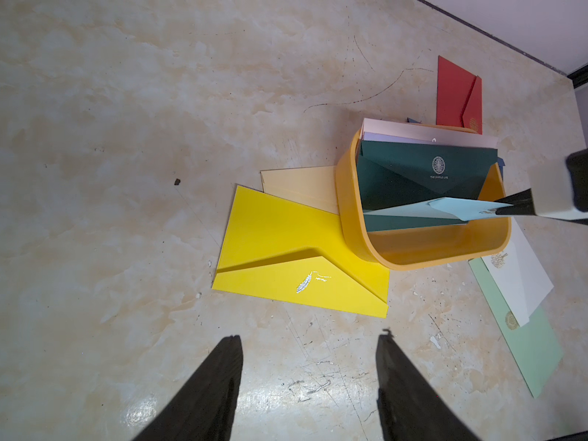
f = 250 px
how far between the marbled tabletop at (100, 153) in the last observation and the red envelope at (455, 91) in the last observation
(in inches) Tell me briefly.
Roughly 21.9 inches.

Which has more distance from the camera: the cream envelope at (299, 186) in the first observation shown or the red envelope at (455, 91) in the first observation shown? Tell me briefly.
The more distant is the red envelope.

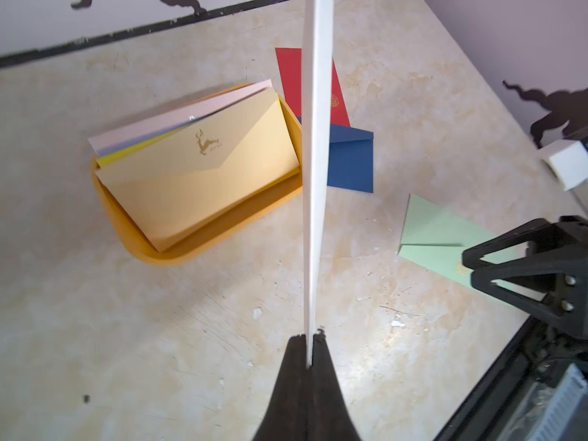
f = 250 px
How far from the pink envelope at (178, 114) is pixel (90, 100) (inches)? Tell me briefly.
roughly 6.6 inches

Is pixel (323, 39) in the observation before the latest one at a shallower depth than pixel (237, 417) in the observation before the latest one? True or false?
false

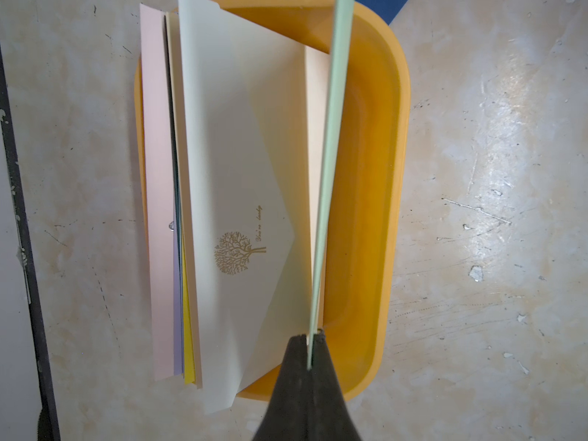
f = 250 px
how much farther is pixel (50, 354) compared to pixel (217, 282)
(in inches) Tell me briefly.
Depth difference is 5.9 inches.

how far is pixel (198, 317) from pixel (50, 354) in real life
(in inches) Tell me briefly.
The distance is about 11.2 inches.

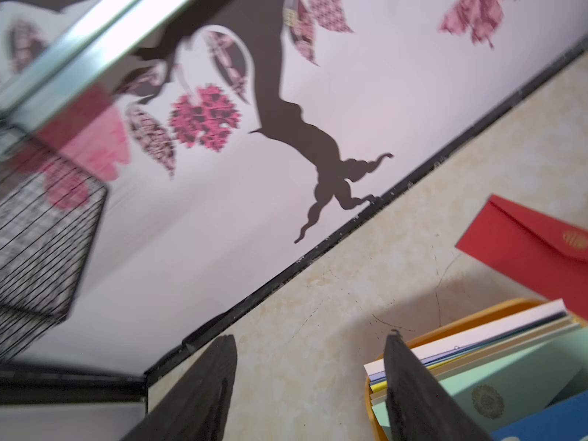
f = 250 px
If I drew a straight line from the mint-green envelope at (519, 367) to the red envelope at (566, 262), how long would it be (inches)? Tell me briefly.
Just about 7.2 inches.

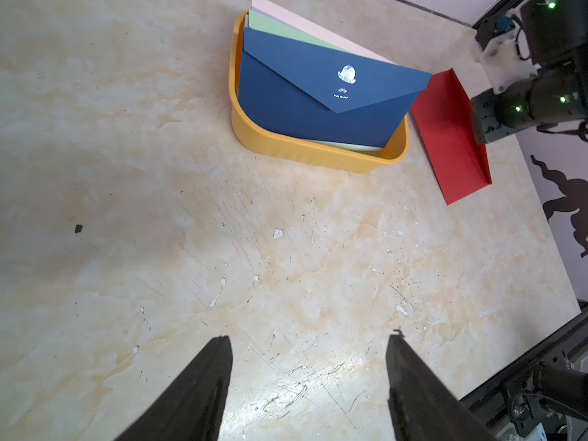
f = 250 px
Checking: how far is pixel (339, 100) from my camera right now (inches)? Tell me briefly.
Pixel (339, 100) sits about 10.8 inches away.

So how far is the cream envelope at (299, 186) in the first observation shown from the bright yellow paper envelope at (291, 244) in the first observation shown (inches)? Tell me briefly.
About 2.8 inches, straight-line.

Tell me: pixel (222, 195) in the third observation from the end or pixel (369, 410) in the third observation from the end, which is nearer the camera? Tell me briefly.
Looks like pixel (222, 195) in the third observation from the end.

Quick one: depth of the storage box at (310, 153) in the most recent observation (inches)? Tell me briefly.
Depth: 11.6 inches.

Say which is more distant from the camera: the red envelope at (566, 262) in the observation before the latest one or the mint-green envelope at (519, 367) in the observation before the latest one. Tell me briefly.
The more distant is the red envelope.

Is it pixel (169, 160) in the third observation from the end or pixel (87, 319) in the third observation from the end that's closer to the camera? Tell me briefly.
Pixel (169, 160) in the third observation from the end, I think.

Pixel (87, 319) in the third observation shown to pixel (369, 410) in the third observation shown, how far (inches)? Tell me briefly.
Looks like 12.2 inches.

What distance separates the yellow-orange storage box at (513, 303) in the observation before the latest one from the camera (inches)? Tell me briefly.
Roughly 10.7 inches.

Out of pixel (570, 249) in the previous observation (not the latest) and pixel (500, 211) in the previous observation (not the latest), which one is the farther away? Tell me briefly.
Pixel (500, 211) in the previous observation (not the latest) sits farther back.

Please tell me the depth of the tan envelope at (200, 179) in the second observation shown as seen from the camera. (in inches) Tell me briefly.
Depth: 11.7 inches.

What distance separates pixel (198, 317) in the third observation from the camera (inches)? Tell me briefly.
I'd say 5.7 inches.

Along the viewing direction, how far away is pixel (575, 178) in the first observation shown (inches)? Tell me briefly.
5.1 inches, roughly.

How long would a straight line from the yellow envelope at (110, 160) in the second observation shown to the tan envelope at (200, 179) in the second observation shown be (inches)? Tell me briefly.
3.5 inches

